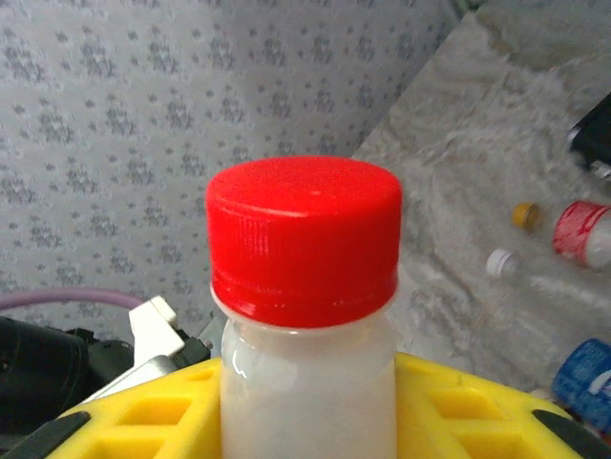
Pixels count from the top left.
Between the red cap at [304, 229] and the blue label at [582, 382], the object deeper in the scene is the blue label.
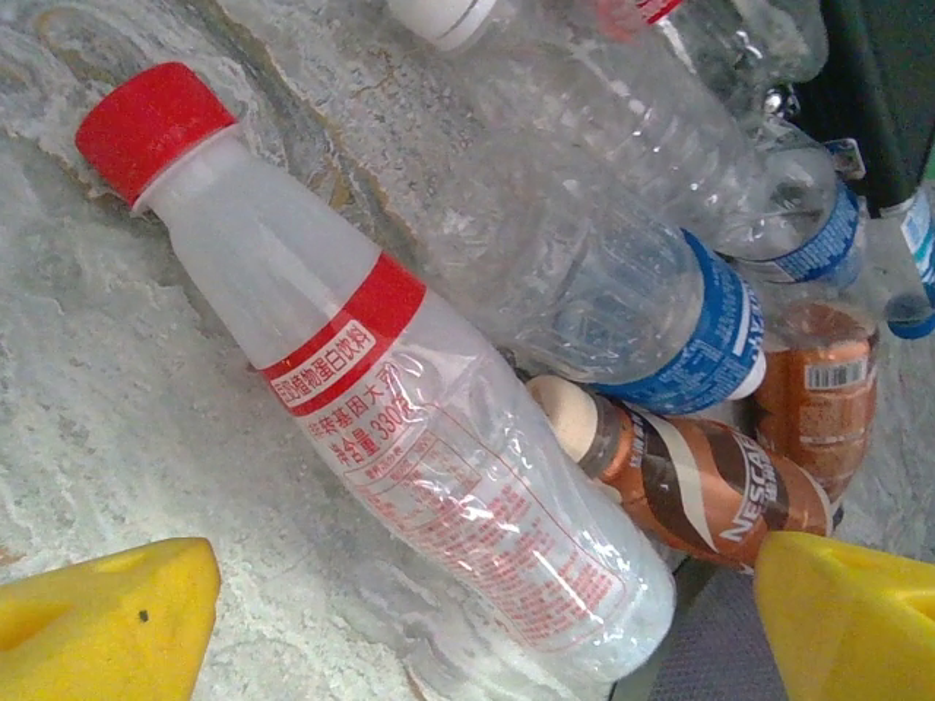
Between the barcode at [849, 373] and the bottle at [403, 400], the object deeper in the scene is the barcode.
